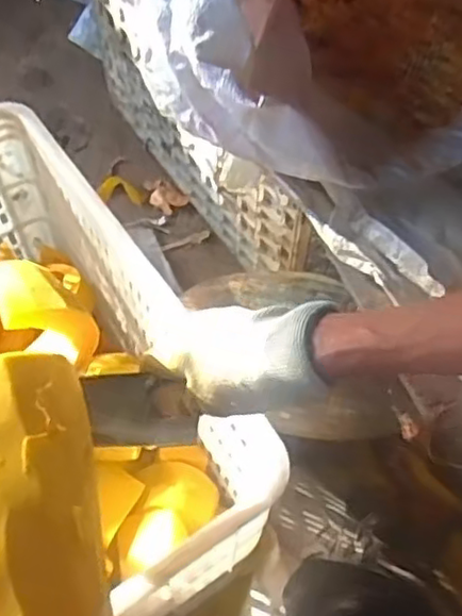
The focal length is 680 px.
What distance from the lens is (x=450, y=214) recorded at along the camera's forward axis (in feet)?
1.81

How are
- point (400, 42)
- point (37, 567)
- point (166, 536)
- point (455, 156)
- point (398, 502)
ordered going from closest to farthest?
point (37, 567), point (455, 156), point (400, 42), point (166, 536), point (398, 502)

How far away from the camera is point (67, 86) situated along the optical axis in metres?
1.10

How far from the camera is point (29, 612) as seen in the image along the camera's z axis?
314mm

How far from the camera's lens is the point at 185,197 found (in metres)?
0.97

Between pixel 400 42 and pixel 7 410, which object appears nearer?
pixel 7 410

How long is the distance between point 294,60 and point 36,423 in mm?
354

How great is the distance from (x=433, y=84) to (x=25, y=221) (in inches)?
20.51

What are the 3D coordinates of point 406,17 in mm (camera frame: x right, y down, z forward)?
(161, -269, 612)

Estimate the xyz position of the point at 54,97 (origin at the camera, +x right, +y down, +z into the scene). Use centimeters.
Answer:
(-29.4, -35.3, 110.3)

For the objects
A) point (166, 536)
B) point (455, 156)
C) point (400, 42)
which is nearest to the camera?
point (455, 156)

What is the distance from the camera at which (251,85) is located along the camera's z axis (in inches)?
19.16

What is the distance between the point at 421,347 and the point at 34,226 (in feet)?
2.02

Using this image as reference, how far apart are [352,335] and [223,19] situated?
234 millimetres

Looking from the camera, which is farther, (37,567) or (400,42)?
(400,42)

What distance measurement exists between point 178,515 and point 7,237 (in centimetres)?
40.7

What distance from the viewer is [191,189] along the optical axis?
961 mm

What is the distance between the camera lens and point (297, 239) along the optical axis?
2.486 ft

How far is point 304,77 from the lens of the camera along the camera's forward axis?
21.26 inches

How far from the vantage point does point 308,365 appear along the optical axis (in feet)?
1.33

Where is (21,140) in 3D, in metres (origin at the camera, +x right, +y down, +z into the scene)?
(-0.232, -0.187, 0.736)

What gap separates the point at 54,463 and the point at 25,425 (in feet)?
0.08
